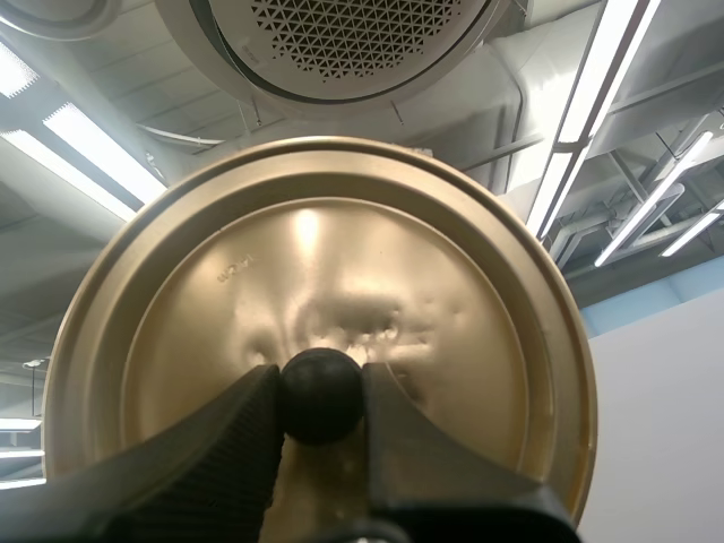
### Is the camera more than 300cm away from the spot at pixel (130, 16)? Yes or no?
No

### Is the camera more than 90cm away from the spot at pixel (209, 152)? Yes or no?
Yes

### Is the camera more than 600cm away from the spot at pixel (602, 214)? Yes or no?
No

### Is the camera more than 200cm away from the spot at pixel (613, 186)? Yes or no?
Yes

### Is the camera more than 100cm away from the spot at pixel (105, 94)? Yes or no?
Yes

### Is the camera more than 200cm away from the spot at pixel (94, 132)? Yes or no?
No

